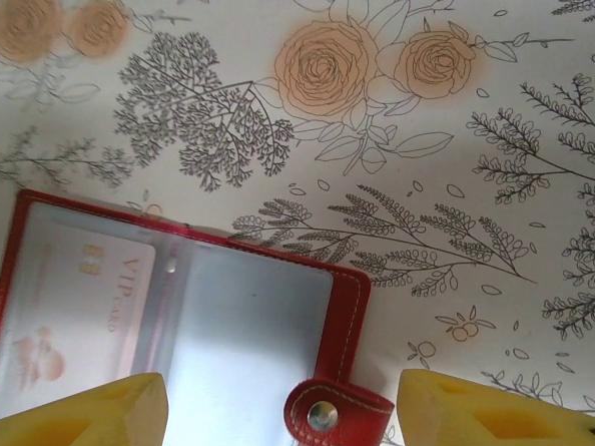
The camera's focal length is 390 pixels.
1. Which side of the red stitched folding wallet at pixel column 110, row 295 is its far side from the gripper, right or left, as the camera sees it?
left
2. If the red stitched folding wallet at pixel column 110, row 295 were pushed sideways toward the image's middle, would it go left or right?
right
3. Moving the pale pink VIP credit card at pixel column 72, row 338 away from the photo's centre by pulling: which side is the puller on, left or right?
left
